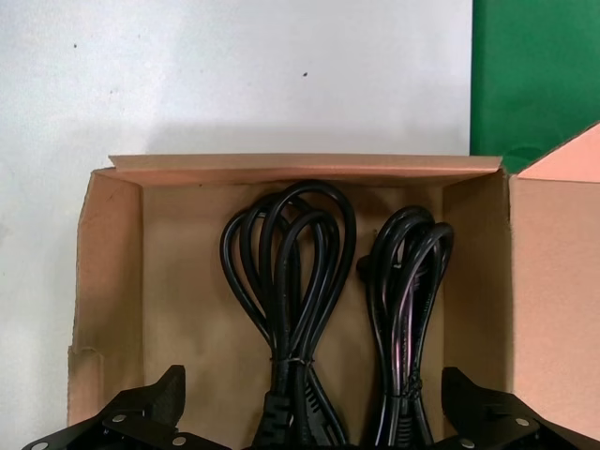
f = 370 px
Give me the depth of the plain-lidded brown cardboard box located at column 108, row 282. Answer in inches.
7
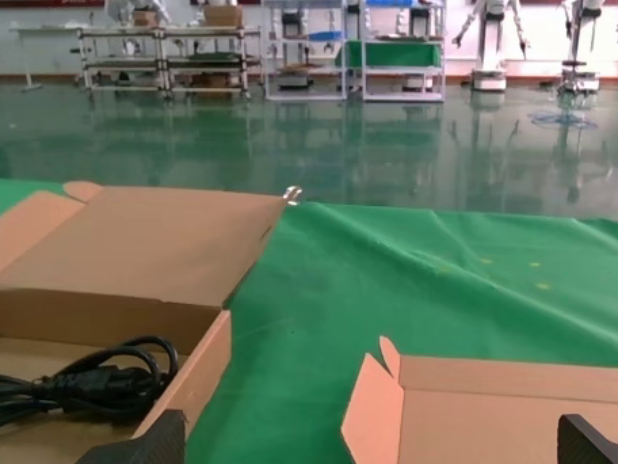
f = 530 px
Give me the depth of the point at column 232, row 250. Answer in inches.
21
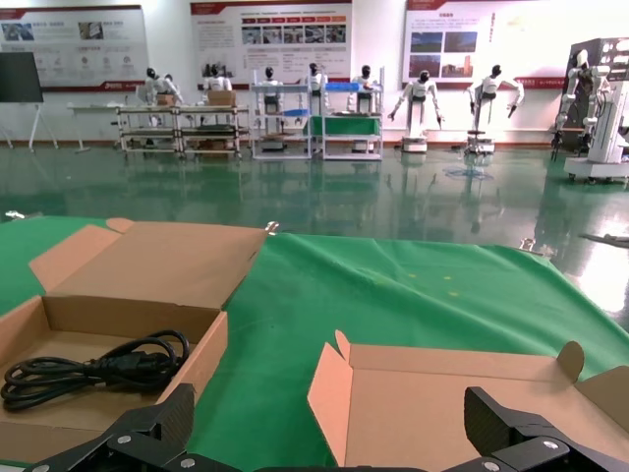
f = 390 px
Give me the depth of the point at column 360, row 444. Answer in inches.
14
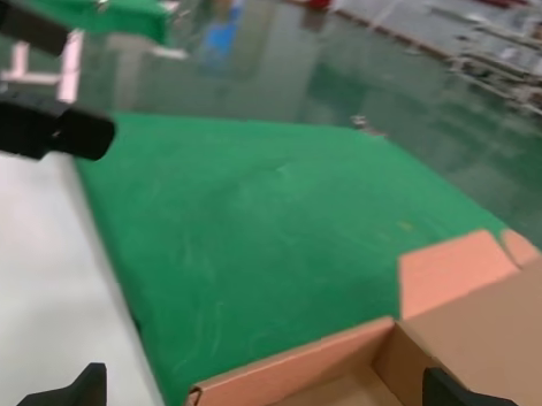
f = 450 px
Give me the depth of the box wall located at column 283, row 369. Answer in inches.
12
